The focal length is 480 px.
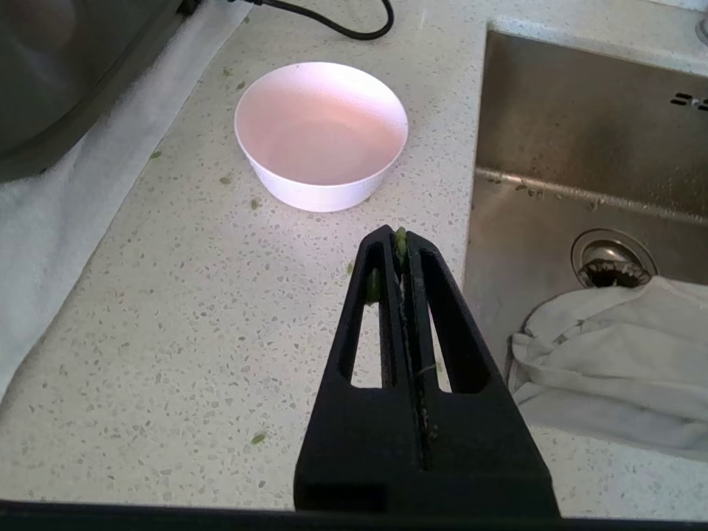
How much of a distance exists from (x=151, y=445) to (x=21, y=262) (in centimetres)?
14.9

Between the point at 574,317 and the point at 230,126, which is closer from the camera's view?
the point at 230,126

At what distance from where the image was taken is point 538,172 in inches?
26.69

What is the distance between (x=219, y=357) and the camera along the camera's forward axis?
0.960 ft

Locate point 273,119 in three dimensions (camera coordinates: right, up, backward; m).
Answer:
(-0.062, 0.114, -0.369)

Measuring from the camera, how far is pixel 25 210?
0.320 metres

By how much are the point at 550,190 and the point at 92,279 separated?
606 mm

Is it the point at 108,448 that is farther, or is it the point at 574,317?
the point at 574,317

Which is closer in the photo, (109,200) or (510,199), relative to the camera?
(109,200)

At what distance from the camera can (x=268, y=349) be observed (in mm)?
298

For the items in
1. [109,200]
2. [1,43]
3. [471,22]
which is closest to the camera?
[1,43]

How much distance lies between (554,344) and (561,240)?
0.159m

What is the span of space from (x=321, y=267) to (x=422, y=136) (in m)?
0.149

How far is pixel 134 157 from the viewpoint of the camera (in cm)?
35.6

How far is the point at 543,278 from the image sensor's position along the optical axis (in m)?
0.632

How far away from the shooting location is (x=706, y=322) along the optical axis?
2.013 feet

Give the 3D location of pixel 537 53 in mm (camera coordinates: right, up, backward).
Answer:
(203, 234, -522)

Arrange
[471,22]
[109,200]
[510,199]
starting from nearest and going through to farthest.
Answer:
1. [109,200]
2. [471,22]
3. [510,199]

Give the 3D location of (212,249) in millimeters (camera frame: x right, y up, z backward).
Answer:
(-98, 11, -330)

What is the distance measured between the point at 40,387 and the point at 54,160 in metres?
0.144

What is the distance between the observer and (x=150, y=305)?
1.002 ft

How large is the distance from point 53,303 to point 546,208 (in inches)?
24.06

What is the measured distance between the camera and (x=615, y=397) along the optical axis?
21.65 inches
